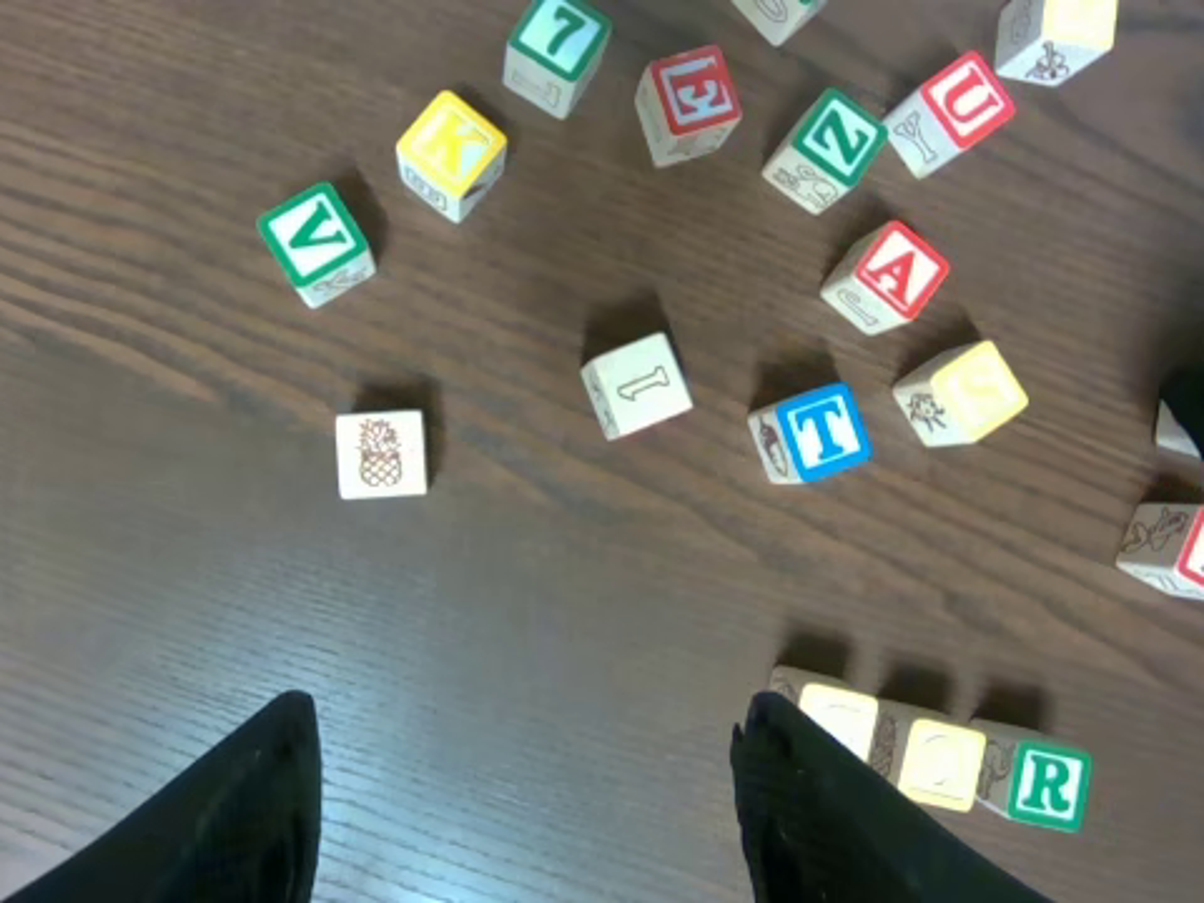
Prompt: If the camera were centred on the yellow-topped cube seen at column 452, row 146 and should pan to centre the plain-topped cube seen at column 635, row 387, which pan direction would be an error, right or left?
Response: left

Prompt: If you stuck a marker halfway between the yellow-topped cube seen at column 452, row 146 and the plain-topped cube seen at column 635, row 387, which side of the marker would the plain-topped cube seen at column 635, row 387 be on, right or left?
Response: right

